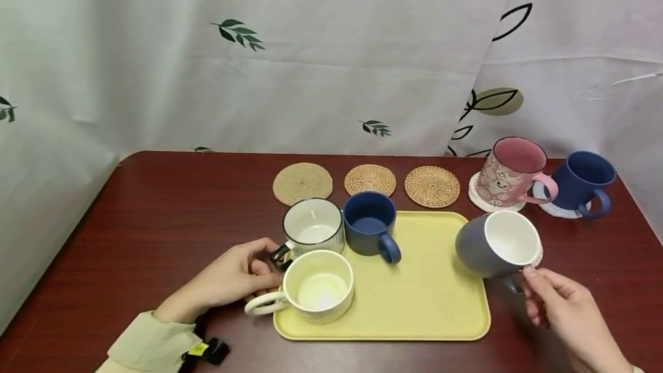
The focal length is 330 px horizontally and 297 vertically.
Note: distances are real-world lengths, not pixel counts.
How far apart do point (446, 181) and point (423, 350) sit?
0.319m

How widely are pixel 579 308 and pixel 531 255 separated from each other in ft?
0.254

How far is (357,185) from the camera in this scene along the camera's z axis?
2.087ft

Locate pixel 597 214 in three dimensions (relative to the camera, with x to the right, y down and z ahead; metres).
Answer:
(0.436, 0.054, 0.502)

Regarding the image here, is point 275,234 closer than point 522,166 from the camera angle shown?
No

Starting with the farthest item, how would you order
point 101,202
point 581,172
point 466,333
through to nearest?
point 101,202
point 581,172
point 466,333

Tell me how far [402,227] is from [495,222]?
0.619ft

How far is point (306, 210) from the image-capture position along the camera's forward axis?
49.9cm

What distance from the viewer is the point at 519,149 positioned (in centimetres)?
49.7

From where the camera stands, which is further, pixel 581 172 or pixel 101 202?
pixel 101 202

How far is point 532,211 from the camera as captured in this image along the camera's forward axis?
1.876 feet

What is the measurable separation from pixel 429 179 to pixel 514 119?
198 mm

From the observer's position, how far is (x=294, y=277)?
0.475 metres

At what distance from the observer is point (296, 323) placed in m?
0.494

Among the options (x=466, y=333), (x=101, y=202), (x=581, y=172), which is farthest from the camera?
(x=101, y=202)

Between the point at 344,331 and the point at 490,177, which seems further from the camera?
the point at 490,177

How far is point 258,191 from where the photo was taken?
64.7cm

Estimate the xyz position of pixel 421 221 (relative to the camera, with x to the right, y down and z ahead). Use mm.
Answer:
(156, 68, 575)

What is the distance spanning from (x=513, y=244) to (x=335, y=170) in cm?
36.0

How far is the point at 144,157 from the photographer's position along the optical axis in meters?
0.717

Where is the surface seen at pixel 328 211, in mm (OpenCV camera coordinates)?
(-3, 41, 508)

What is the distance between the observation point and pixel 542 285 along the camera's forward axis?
0.370 metres

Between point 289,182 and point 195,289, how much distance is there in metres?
0.250
